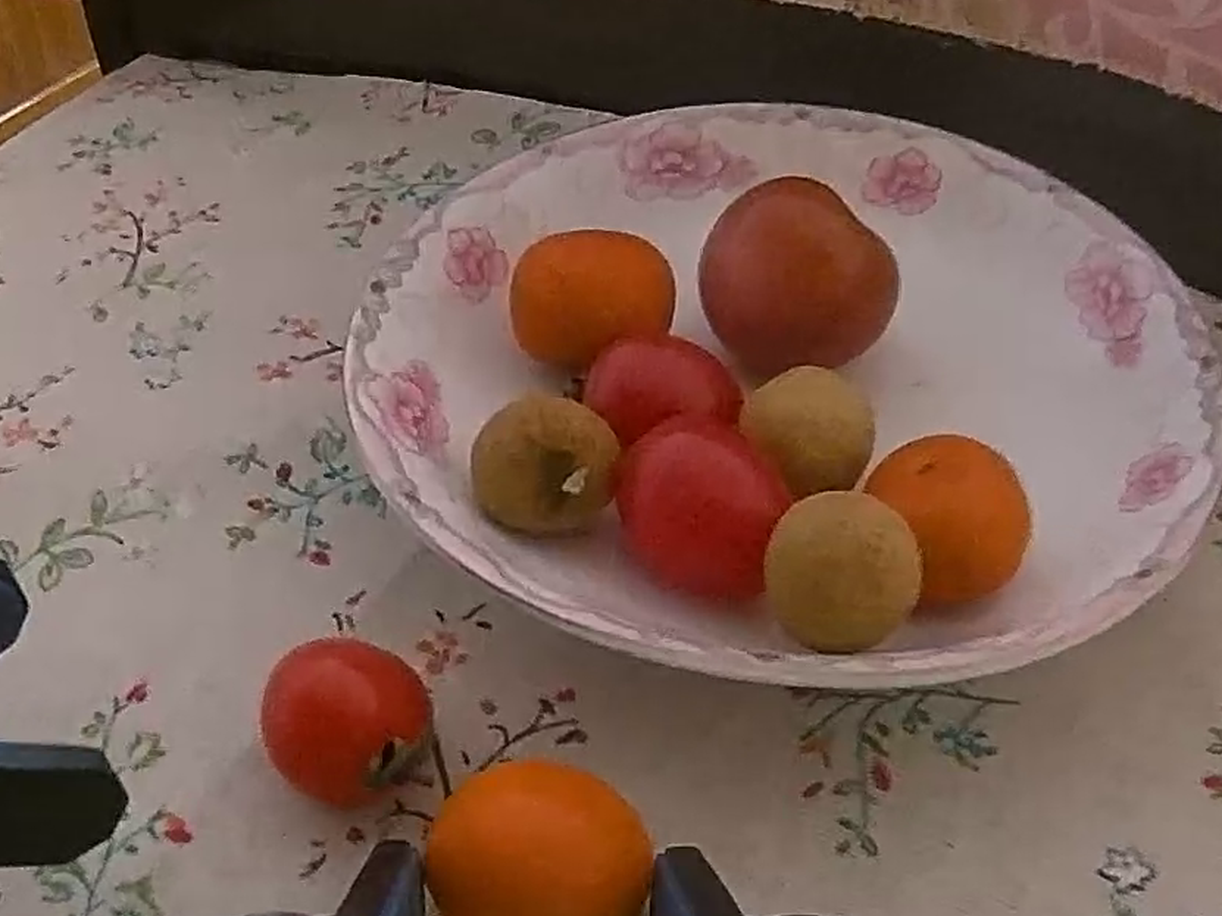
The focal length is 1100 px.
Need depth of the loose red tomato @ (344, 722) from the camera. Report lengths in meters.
0.176

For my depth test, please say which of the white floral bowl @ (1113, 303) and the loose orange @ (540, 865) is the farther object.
white floral bowl

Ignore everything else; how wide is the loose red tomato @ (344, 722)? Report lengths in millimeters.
27

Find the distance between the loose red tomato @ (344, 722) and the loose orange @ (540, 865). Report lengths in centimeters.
5.3

